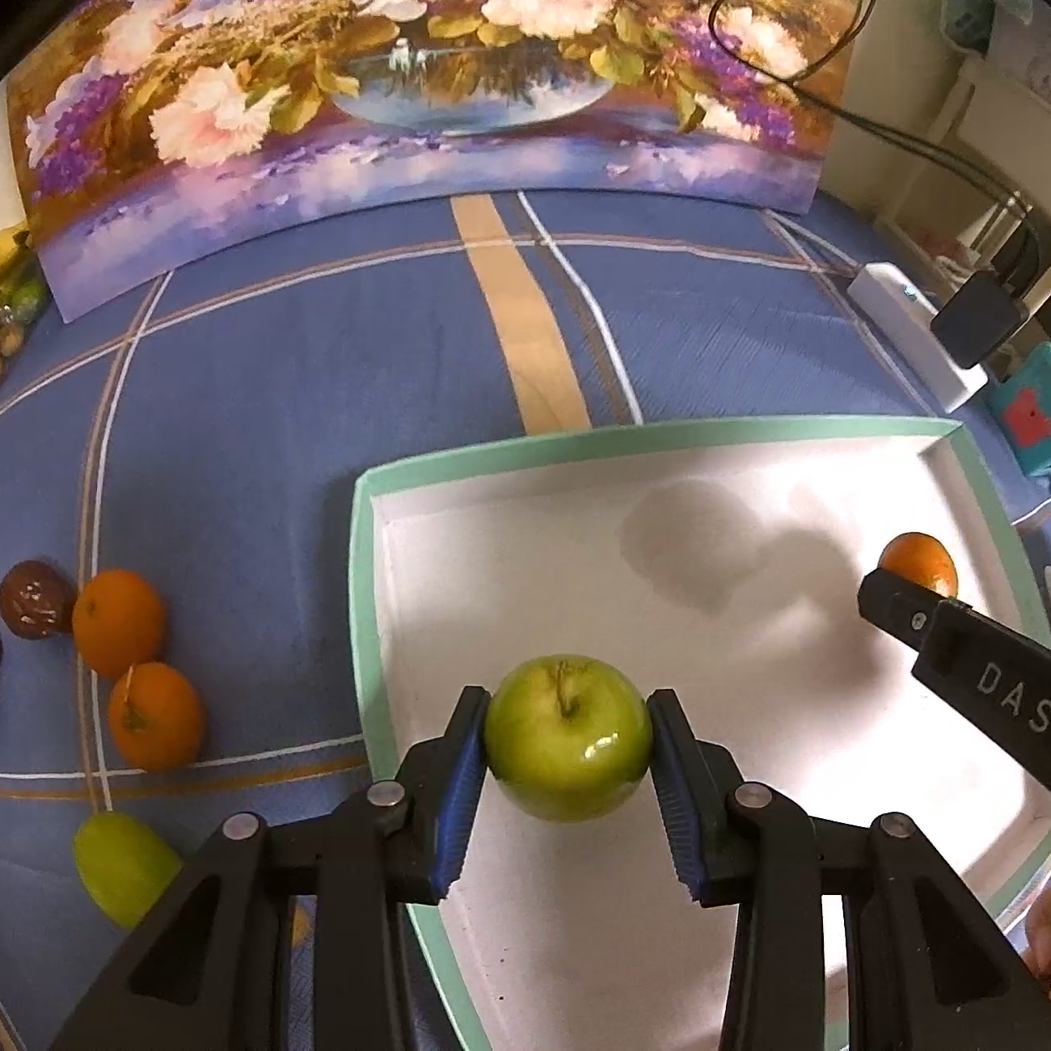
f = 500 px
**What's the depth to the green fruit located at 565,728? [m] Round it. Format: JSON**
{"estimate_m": 0.09}

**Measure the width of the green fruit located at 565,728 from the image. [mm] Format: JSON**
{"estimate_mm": 36}

